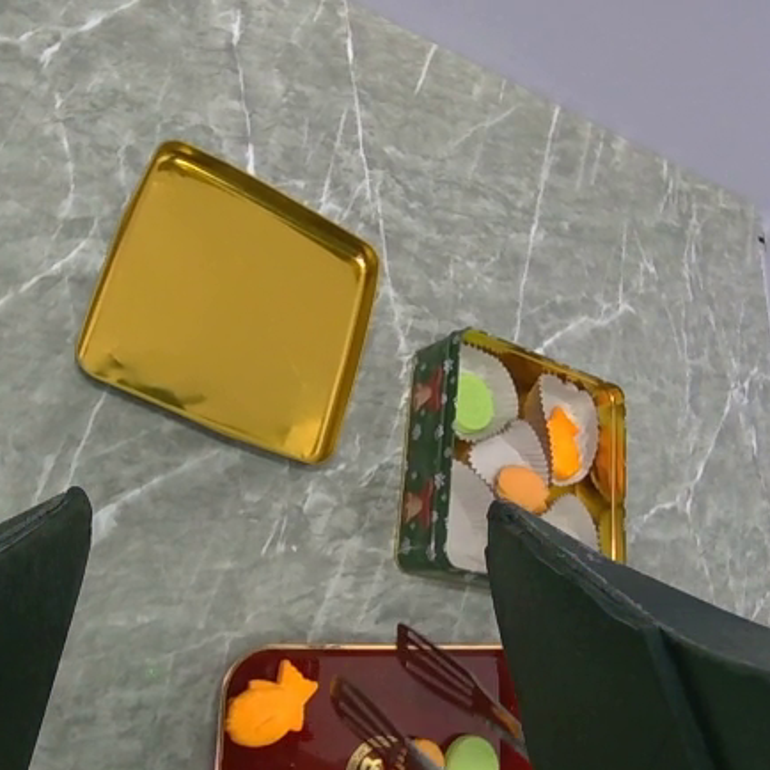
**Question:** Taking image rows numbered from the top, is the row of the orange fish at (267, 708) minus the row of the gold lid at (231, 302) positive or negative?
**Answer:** Positive.

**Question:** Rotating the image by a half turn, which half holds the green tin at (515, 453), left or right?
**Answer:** Left.

